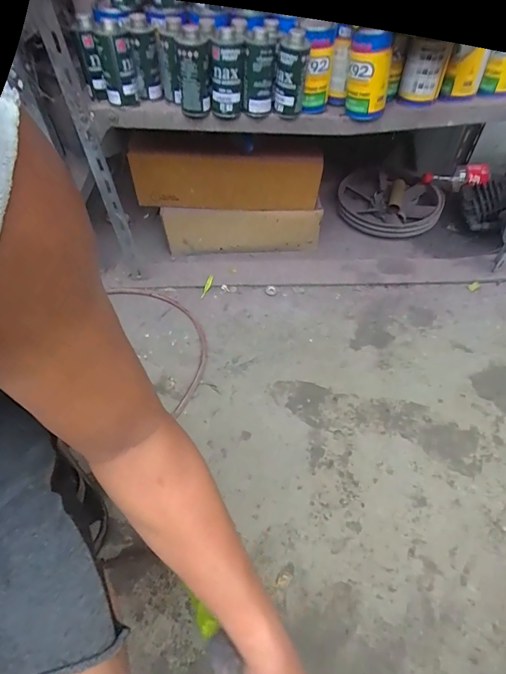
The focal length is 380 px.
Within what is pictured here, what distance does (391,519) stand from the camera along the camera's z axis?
662 mm

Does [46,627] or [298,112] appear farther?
[298,112]

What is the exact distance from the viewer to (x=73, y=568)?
34.0 cm

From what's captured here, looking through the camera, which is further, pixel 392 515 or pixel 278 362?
pixel 278 362

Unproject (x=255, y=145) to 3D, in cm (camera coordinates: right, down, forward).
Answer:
(0.6, -40.2, 79.2)

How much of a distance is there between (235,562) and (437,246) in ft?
3.465

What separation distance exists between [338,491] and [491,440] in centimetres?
33.5

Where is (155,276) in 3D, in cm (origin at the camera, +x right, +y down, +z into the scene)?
(-25.5, -15.9, 98.8)

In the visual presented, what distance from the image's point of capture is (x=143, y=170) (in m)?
0.954

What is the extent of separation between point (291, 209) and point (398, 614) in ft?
2.856

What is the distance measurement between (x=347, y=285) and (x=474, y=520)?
1.962 ft

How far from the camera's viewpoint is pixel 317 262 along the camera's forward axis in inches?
42.24

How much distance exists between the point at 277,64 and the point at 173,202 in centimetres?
44.8

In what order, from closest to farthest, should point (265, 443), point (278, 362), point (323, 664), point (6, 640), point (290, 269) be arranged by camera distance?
1. point (6, 640)
2. point (323, 664)
3. point (265, 443)
4. point (278, 362)
5. point (290, 269)

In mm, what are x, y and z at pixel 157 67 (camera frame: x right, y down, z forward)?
(-168, -475, 662)

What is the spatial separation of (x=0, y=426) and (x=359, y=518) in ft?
1.871

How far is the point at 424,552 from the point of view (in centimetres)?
63.4

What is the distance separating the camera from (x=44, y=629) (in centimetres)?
30.0

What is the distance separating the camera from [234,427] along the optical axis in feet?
2.528

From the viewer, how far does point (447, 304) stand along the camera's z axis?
38.79 inches

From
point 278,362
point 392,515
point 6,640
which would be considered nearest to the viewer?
point 6,640

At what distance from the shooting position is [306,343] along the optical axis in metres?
0.902

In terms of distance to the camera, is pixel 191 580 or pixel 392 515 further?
pixel 392 515
